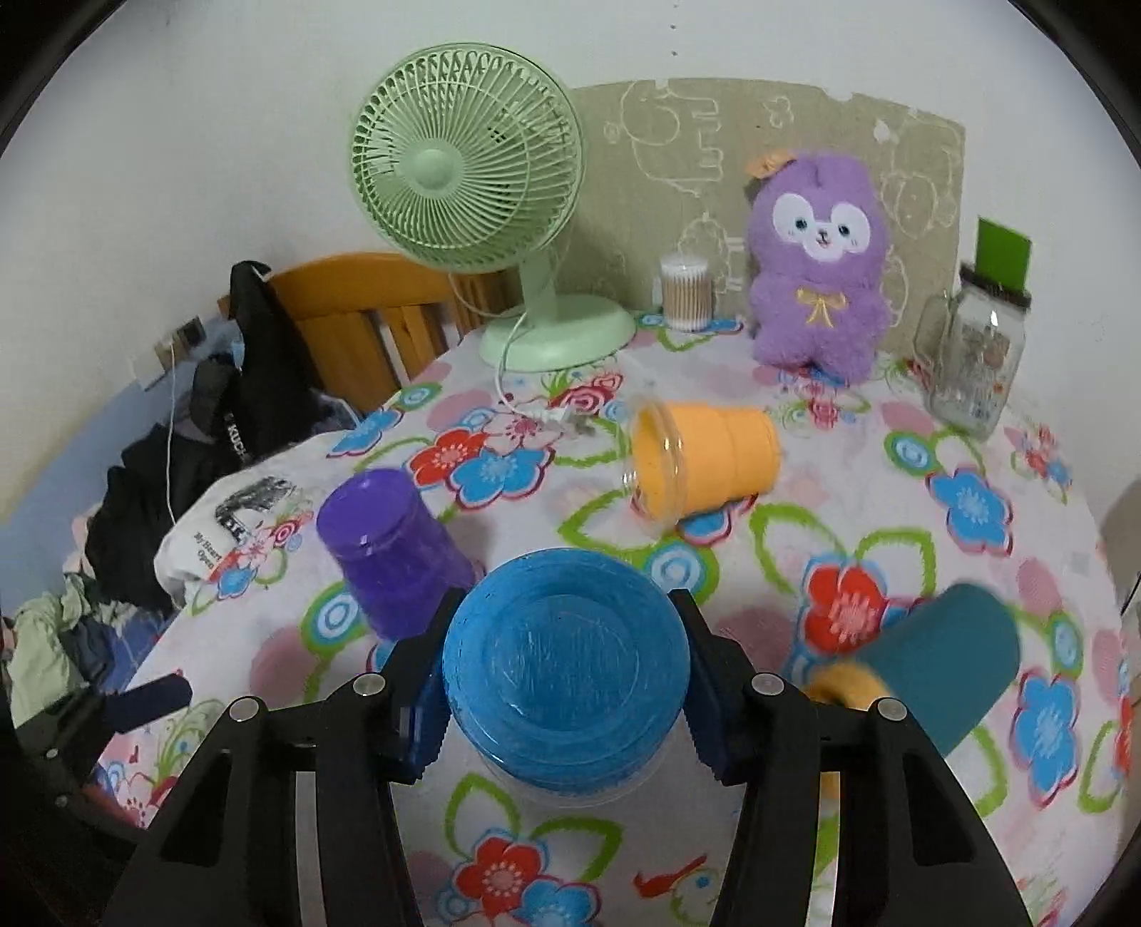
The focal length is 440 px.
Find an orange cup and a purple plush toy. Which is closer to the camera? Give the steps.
Orange cup: at (695, 458), depth ≈ 21.2 cm
Purple plush toy: at (818, 233), depth ≈ 28.7 cm
Depths: 21.2 < 28.7
Answer: orange cup
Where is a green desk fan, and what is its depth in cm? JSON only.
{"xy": [469, 140], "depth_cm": 24.2}
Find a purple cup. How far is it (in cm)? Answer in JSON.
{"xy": [398, 558], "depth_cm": 18.5}
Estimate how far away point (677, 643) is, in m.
0.092
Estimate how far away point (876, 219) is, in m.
0.266
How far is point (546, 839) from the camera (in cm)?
14.0
